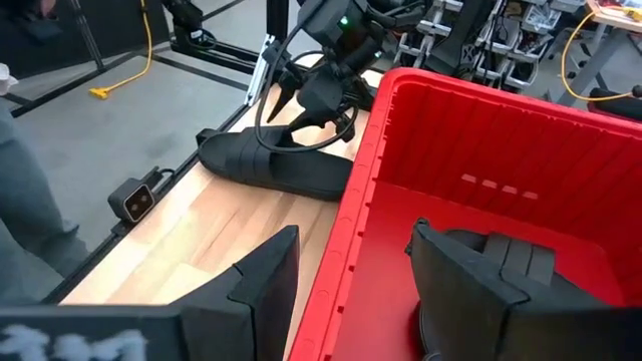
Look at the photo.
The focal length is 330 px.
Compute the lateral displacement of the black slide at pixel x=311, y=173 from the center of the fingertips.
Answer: 2.8 cm to the left
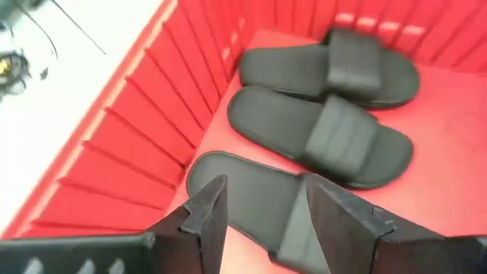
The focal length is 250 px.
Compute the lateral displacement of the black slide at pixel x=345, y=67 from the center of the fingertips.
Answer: 12.1 cm to the right
